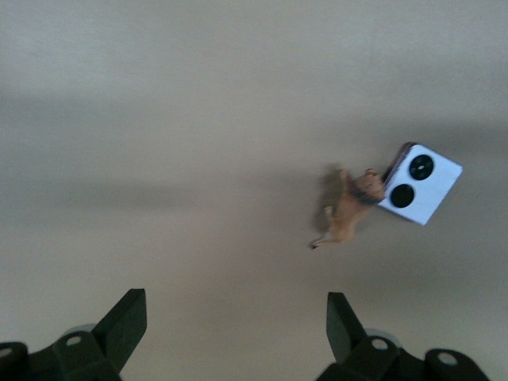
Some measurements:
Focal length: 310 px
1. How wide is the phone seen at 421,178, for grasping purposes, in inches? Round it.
3 inches
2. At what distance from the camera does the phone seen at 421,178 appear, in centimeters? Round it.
36 centimeters
